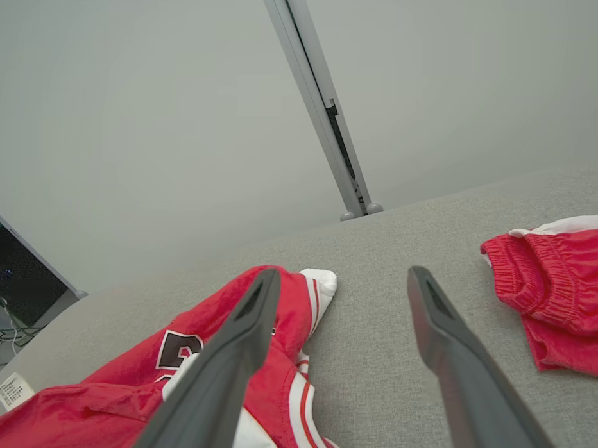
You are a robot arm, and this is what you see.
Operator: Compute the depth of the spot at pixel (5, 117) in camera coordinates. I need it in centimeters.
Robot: ~81 centimeters
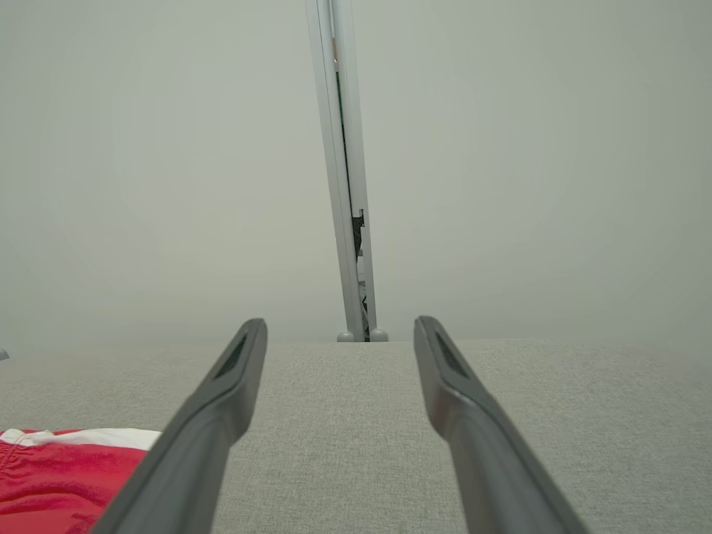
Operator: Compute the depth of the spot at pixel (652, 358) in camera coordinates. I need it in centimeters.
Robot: ~42 centimeters
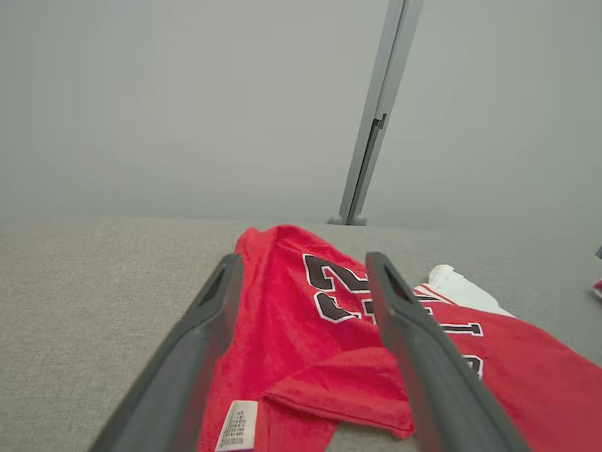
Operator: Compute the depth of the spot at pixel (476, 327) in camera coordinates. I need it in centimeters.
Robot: ~27 centimeters
